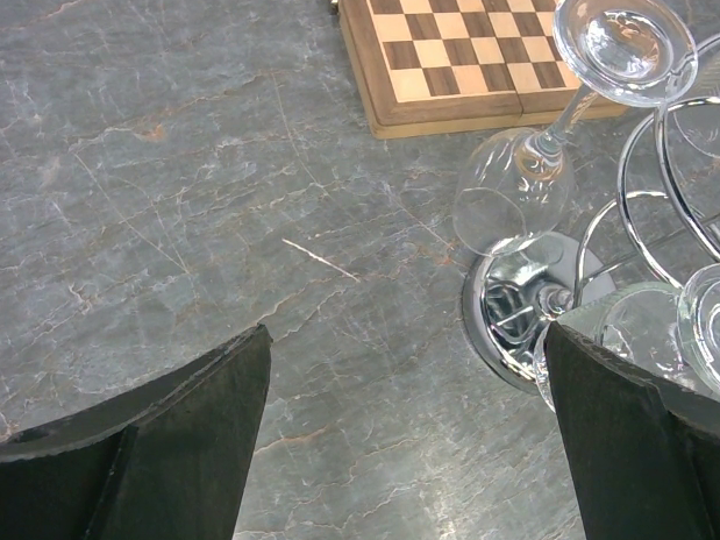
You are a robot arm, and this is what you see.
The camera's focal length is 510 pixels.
Of pixel (620, 141) and pixel (555, 265), the lower depth value goes to pixel (555, 265).
Of pixel (539, 299) and pixel (37, 355), the lower depth value goes to pixel (37, 355).
Of pixel (135, 161) and pixel (138, 398), the lower depth value goes to pixel (138, 398).
